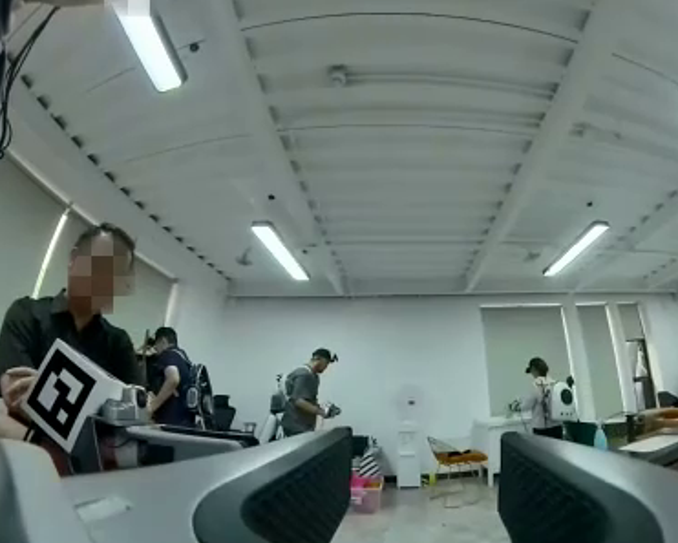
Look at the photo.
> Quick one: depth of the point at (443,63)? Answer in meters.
1.29m
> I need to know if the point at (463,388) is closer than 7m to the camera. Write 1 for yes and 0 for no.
1
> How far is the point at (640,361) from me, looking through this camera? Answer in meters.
2.68m
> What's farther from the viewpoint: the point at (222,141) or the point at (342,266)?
the point at (342,266)
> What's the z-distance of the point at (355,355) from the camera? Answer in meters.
3.79m
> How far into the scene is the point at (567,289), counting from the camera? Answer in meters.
3.27m
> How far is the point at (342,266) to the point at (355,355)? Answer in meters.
1.26m
